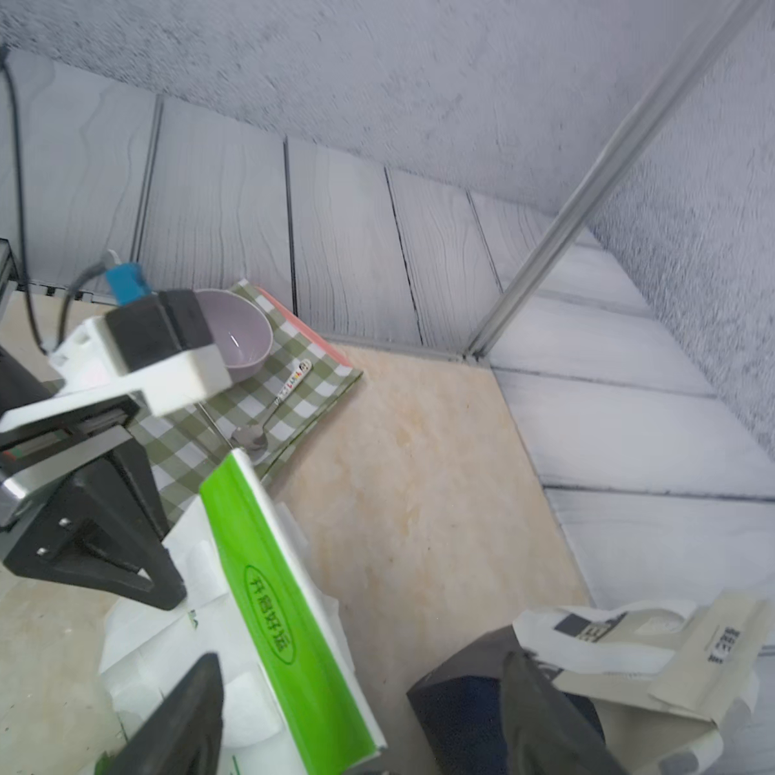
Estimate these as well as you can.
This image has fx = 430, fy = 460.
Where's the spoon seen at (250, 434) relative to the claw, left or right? left
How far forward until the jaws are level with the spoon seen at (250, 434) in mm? 355
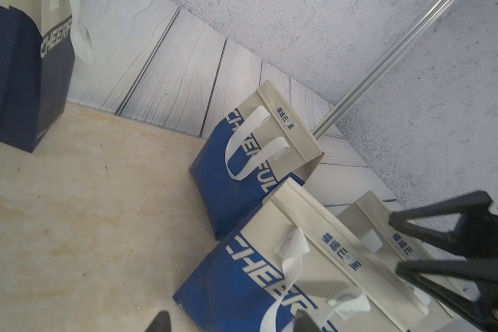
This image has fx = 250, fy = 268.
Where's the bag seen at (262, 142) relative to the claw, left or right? right
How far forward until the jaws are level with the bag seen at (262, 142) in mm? 353
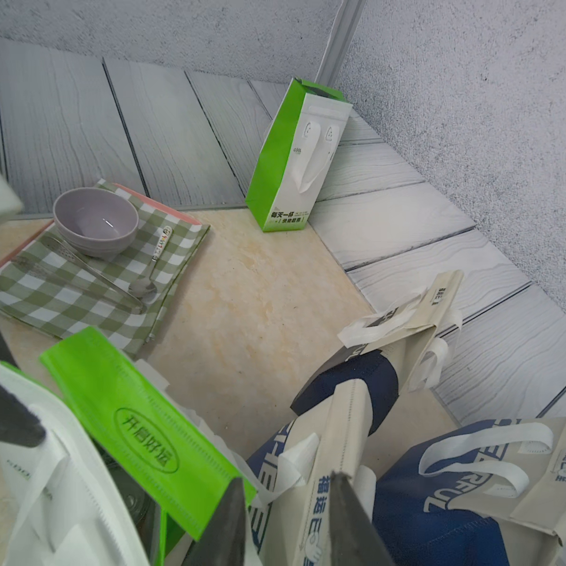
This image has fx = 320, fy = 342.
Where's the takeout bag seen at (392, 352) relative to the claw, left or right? right
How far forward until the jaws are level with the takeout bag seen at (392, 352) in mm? 219
